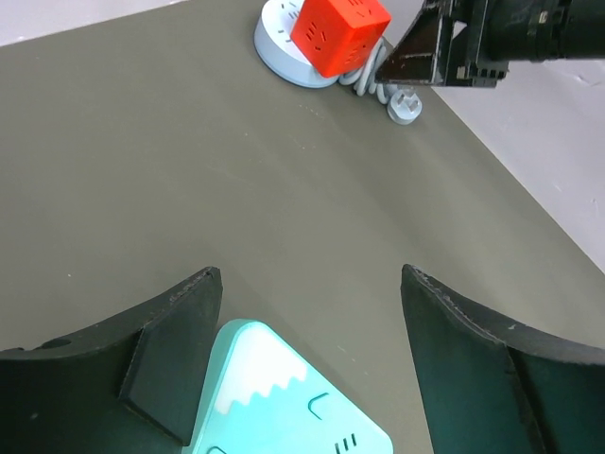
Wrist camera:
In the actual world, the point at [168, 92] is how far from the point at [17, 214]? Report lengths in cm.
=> 14.8 cm
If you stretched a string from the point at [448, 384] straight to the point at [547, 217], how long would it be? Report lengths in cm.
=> 49.1 cm
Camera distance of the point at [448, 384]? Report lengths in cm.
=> 9.7 cm
